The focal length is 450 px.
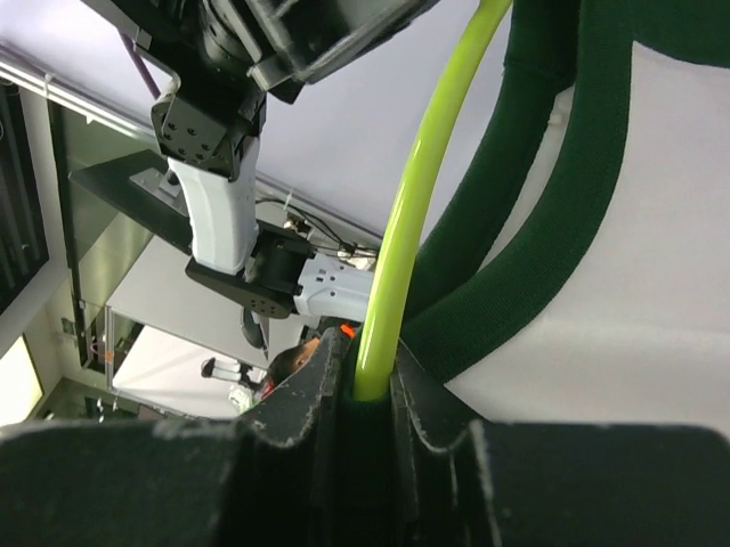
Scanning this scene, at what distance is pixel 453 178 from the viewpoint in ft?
2.401

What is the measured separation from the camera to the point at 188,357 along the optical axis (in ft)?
8.217

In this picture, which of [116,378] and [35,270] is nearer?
[116,378]

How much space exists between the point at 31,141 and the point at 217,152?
3093 millimetres

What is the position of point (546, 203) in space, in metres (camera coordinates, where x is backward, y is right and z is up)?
(-0.158, 0.063, 0.027)

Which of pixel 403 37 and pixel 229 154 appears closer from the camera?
pixel 229 154

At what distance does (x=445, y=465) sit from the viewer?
0.044 m

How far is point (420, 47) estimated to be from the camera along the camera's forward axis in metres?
0.583

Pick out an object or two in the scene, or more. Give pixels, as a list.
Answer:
- hanger (428, 182)

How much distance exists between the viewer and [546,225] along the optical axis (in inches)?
6.09

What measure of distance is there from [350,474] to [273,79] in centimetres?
15.3

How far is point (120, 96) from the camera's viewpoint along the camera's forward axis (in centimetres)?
72.8

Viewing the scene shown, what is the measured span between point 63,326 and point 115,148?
1.926m

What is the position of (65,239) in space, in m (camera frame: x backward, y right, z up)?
(-3.191, -2.195, 0.279)

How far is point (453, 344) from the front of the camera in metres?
0.142

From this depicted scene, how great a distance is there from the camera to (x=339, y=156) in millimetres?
743

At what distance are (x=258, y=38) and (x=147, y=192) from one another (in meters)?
0.673

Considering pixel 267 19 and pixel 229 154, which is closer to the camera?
pixel 267 19
